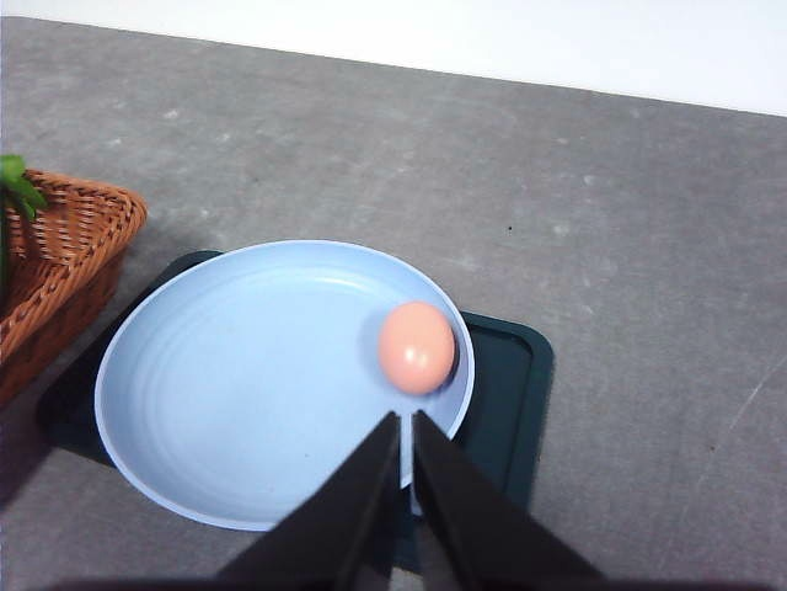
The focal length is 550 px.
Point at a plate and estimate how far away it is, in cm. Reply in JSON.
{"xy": [241, 382], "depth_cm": 31.9}
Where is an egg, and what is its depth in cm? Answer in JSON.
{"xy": [416, 345], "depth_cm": 29.5}
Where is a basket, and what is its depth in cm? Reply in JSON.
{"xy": [58, 294], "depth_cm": 29.8}
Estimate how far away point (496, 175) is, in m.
0.50
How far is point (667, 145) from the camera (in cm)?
54.7
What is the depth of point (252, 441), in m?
0.29
